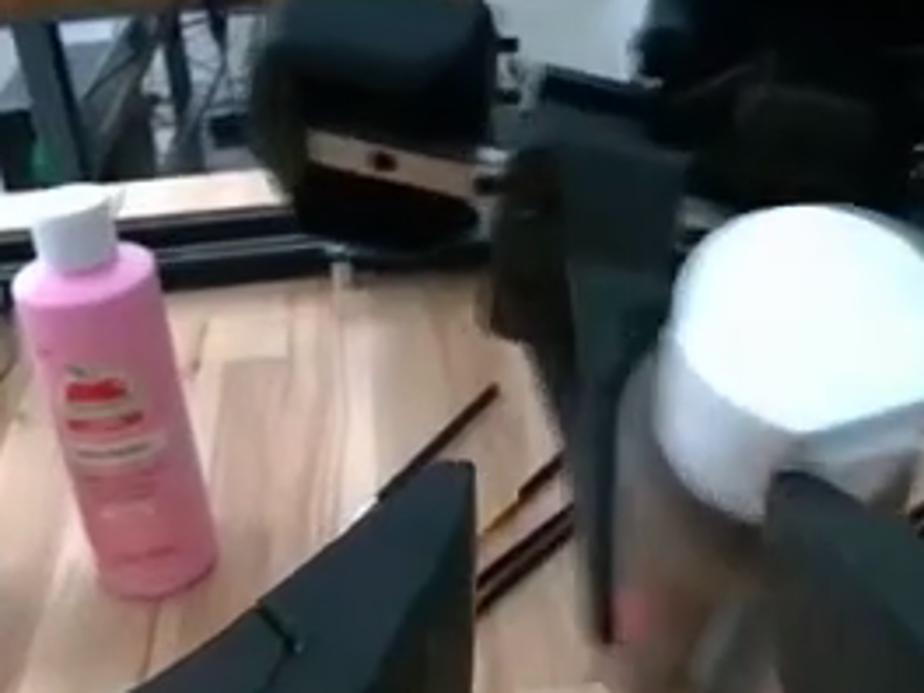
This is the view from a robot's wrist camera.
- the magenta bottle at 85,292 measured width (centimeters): 4.8
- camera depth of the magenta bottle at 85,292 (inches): 15.4
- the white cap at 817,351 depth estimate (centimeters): 10.6
